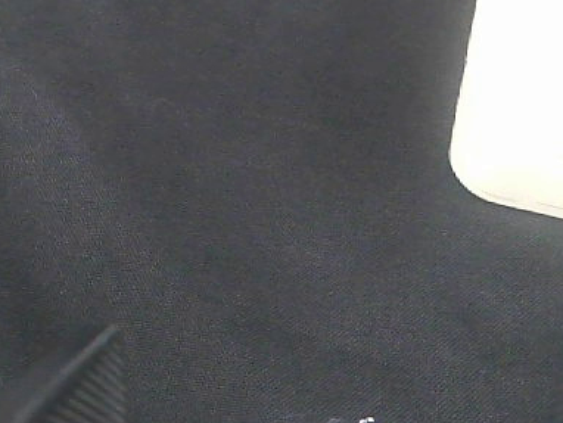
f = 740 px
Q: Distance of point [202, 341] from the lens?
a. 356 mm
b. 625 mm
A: a
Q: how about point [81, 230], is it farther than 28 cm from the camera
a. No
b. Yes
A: b
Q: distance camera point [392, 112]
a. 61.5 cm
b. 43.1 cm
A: b
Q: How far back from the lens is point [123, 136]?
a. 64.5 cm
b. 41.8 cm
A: b
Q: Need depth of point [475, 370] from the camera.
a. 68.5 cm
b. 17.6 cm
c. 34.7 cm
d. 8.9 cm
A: c
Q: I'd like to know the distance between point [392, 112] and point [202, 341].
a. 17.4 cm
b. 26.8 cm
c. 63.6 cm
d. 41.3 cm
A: a
